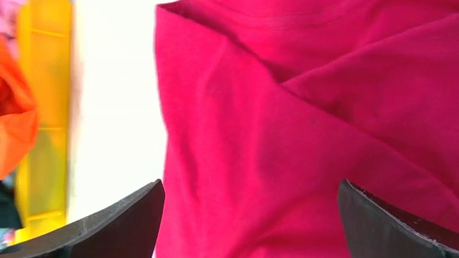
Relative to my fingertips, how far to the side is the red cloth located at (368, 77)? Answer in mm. 59 millimeters right
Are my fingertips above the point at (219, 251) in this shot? yes
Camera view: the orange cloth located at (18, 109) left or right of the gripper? left
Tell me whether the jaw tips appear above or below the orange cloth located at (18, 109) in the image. below
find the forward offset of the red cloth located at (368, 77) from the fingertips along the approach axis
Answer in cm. roughly 4.4 centimeters
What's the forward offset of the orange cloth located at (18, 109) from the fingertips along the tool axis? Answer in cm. roughly 18.3 centimeters
